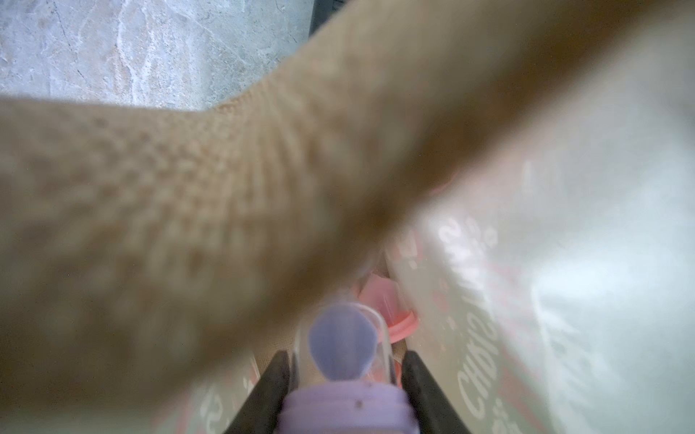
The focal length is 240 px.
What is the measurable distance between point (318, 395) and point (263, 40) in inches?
9.92

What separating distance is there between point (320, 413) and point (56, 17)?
13.32 inches

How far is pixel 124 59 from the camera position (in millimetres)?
208

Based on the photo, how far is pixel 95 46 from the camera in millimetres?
206

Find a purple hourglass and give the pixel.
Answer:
[341,342]

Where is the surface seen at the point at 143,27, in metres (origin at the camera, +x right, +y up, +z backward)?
(-0.169, 0.155, -0.207)

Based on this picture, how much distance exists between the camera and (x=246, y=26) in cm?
21.2

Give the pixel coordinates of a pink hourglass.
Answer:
(391,311)

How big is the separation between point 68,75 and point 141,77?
59 mm

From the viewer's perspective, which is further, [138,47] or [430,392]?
[138,47]

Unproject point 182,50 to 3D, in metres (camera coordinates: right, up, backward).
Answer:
(-0.139, 0.139, -0.211)

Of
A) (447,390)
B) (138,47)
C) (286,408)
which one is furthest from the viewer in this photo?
(138,47)

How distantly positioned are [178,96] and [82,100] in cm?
8.0

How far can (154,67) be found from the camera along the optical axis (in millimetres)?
211

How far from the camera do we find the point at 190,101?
21.6 centimetres

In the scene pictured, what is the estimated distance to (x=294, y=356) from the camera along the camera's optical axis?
85 millimetres

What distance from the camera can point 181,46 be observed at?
0.210 metres

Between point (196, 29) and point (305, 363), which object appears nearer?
point (305, 363)

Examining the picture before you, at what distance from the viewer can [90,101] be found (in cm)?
20.9
